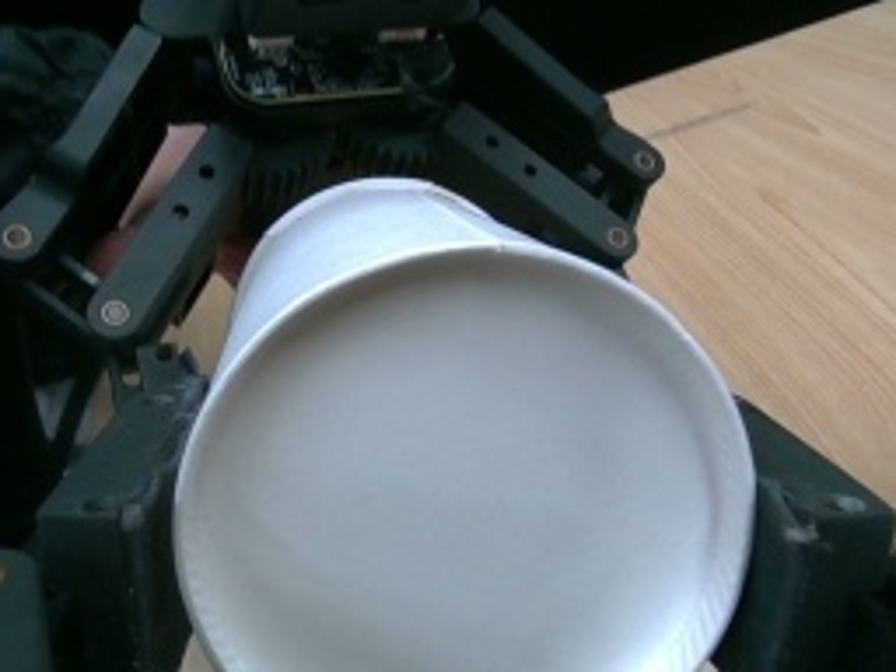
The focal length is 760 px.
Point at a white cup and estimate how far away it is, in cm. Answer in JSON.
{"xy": [467, 474], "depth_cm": 7.4}
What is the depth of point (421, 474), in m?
0.074
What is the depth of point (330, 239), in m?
0.083
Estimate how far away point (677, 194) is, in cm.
38.5
